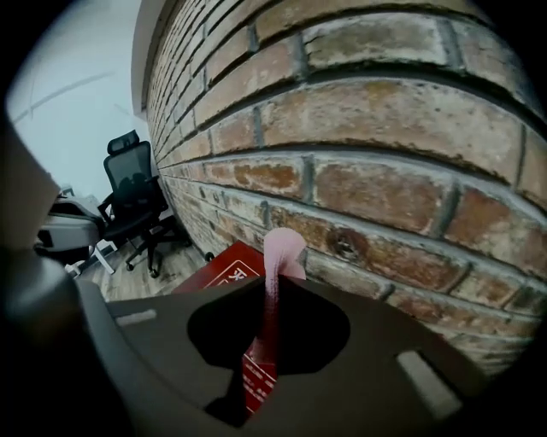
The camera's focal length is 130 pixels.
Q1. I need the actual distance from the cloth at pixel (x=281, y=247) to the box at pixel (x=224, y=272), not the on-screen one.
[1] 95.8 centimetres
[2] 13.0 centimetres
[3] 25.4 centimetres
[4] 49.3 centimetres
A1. [2]

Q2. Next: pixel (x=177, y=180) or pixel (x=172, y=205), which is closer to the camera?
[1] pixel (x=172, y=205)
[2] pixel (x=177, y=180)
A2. [2]

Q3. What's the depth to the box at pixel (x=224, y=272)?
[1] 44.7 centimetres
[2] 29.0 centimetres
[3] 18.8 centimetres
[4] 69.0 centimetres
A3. [3]

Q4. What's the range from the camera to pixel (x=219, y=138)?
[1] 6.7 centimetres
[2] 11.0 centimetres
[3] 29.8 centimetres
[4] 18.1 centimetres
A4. [4]

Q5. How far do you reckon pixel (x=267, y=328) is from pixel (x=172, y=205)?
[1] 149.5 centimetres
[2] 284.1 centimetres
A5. [1]

